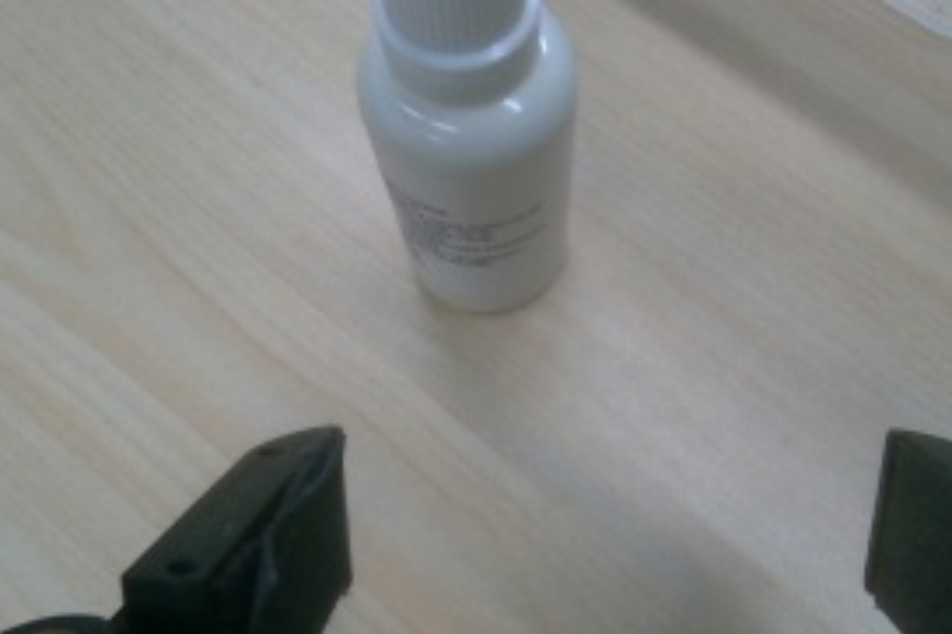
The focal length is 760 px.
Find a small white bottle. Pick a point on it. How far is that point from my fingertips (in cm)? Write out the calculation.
Where the fingertips would meet: pixel (597, 464), depth ≈ 11.2 cm
Small white bottle: pixel (470, 61), depth ≈ 8.9 cm
Ahead = object depth - fingertip depth = 8.9 - 11.2 = -2.3 cm
Right of the fingertips ≈ -1.7 cm
Down from the fingertips ≈ -4.9 cm
Straight-line distance = √(ahead² + right² + down²) = √((-2.3)² + (-1.7)² + (-4.9)²) = 5.7 cm
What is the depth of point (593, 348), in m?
0.146
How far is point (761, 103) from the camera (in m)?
0.158
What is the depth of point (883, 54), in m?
0.161
